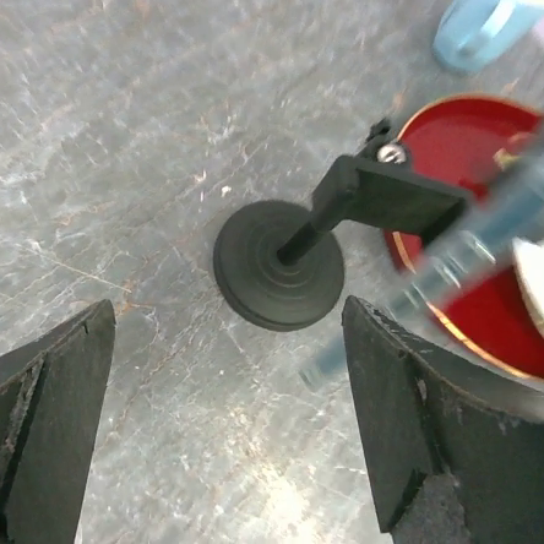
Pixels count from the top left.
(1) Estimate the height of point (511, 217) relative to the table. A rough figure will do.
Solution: 29 cm
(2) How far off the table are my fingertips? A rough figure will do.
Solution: 22 cm
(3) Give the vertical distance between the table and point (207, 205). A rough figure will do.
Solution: 0 cm
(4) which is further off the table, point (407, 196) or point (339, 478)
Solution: Point (407, 196)
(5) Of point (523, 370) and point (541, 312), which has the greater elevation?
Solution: Point (541, 312)
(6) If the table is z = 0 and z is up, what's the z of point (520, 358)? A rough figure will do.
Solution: 2 cm
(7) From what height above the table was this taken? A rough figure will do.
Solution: 36 cm
